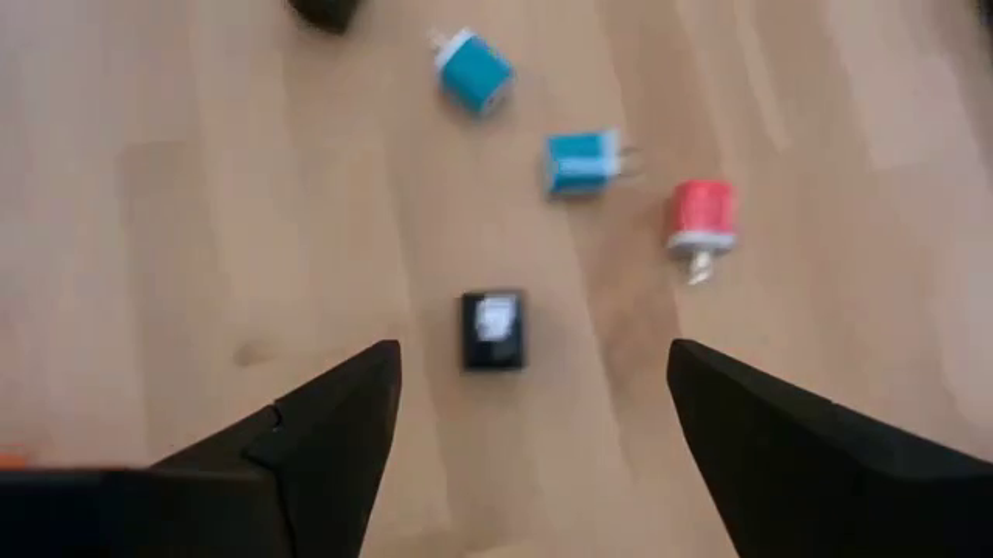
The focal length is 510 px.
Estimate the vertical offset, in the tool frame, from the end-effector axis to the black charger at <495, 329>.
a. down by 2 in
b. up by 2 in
a
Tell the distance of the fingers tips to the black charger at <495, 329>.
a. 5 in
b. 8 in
a
